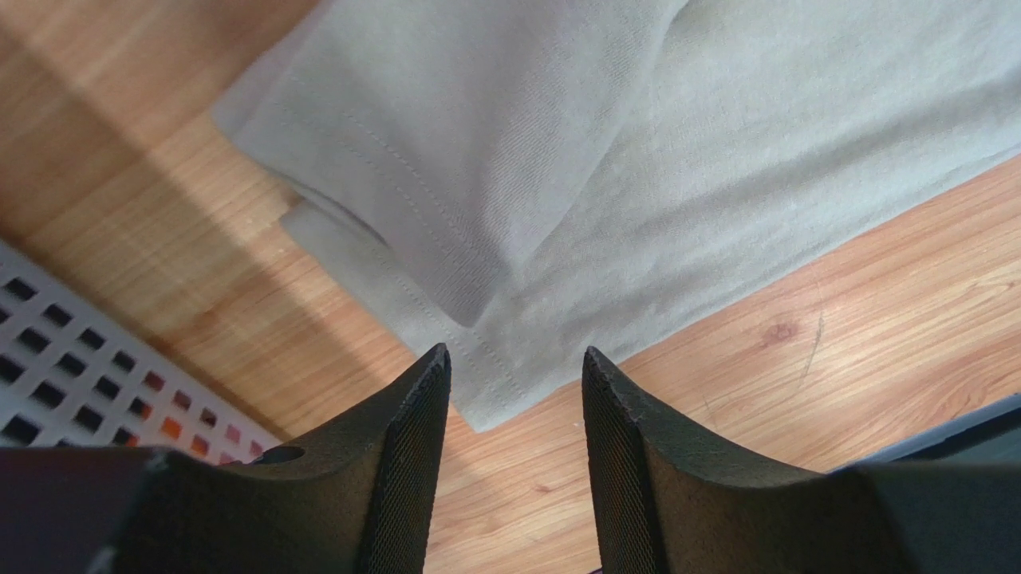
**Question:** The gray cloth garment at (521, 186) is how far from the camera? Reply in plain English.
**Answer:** I'd estimate 14.2cm.

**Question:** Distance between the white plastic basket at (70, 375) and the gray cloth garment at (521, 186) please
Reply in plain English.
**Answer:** I'd say 13.1cm.

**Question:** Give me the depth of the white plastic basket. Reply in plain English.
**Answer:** Somewhere near 13.7cm.

